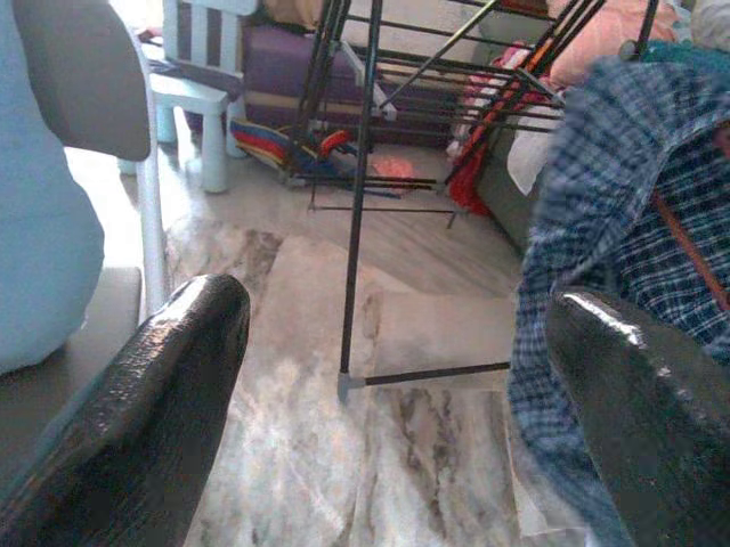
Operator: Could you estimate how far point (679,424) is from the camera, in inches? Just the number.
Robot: 2.4
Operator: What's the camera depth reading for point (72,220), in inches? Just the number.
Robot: 16.4
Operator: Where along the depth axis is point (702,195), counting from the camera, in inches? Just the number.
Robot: 13.4
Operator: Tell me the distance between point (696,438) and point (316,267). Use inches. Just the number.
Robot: 47.1
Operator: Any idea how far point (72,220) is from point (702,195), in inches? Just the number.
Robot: 20.5
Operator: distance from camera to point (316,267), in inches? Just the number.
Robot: 48.8
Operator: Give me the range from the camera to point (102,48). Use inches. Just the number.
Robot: 16.6
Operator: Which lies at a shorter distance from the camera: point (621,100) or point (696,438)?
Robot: point (696,438)
